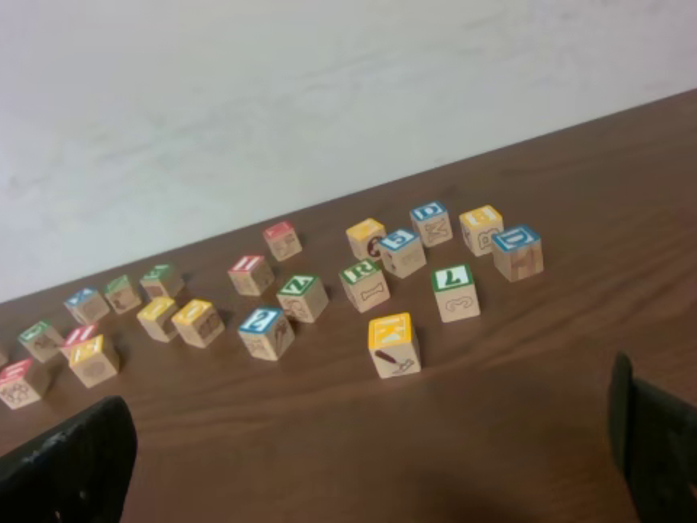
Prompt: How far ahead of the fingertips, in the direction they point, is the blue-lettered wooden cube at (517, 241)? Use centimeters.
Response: Roughly 27.3 cm

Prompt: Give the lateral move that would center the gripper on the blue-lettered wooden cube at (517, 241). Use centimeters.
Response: Right 12.2 cm

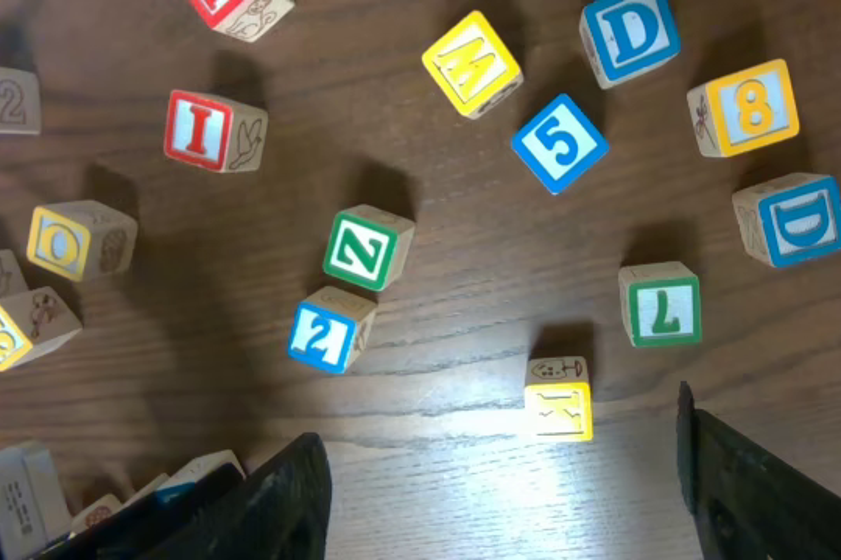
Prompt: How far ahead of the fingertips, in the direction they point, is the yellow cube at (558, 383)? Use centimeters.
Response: Roughly 11.8 cm

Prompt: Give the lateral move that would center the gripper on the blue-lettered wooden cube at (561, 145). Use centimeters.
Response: Right 2.8 cm

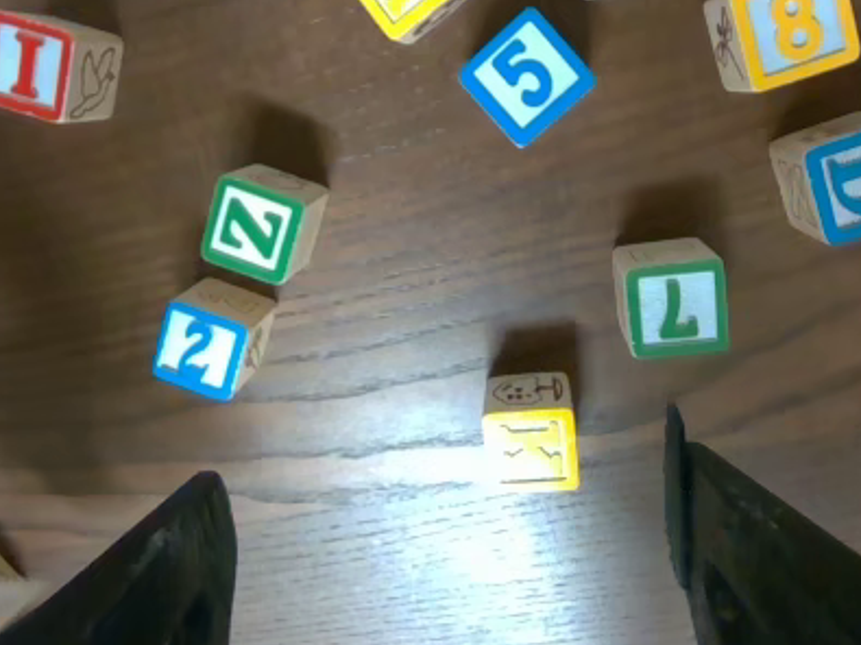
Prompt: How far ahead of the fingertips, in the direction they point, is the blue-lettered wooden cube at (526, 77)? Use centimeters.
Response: Roughly 13.8 cm

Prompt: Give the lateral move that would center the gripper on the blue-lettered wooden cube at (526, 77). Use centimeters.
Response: Right 2.7 cm

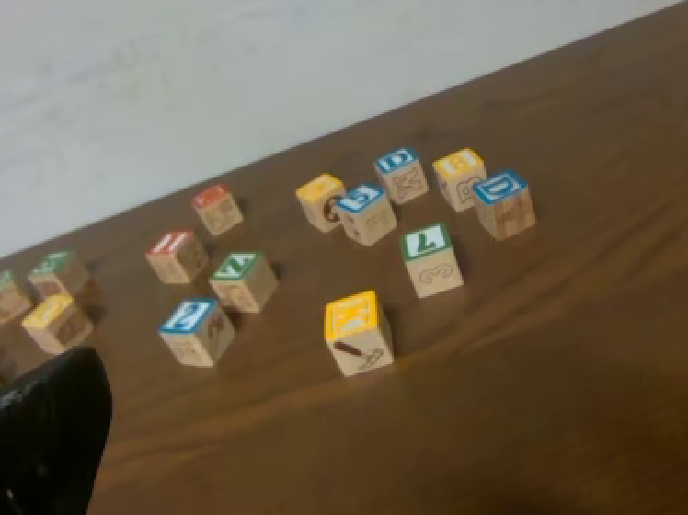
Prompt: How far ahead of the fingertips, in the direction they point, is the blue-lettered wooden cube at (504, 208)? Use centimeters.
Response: Roughly 27.3 cm

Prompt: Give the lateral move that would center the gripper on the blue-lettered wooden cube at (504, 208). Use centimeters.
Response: Right 6.7 cm

